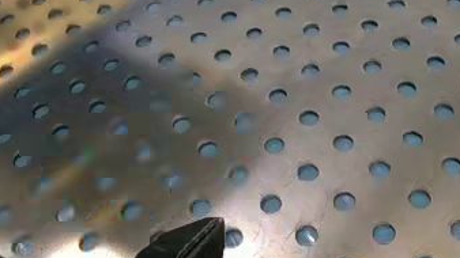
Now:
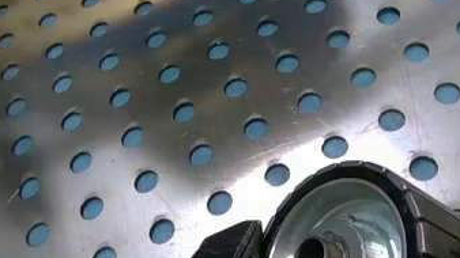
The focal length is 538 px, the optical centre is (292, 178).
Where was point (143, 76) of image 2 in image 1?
out of view
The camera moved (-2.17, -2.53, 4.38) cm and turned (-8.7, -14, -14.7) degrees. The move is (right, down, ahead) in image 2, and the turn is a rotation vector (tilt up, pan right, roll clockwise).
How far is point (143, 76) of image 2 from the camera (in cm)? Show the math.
In image 1: out of view, so can't triangulate
Depth: about 14.9 cm
